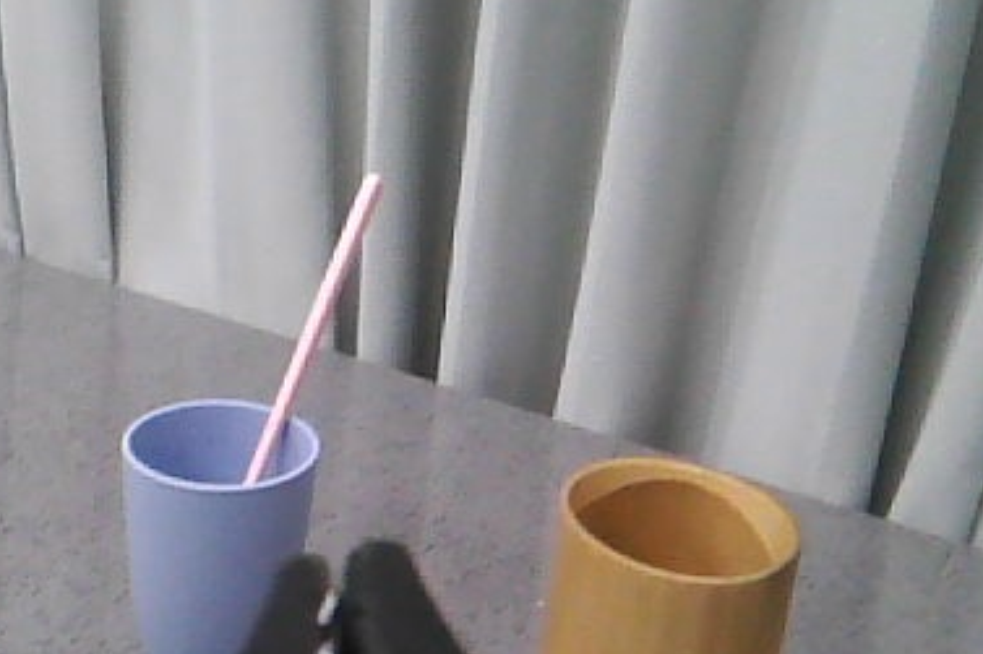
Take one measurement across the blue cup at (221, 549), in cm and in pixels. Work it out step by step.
True size ≈ 6.8 cm
Endpoints: (129, 549), (301, 549)
Size in the image = 301 - 129 = 172 px
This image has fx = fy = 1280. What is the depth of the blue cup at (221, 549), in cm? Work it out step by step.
Depth = focal length × true size / size in the image = 1280 × 6.8 / 172 = 50.6 cm
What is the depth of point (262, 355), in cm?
86.6
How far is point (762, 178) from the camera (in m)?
0.741
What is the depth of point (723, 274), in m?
0.773
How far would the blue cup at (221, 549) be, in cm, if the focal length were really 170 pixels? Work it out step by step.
Depth = focal length × true size / size in the image = 170 × 6.8 / 172 = 6.7 cm
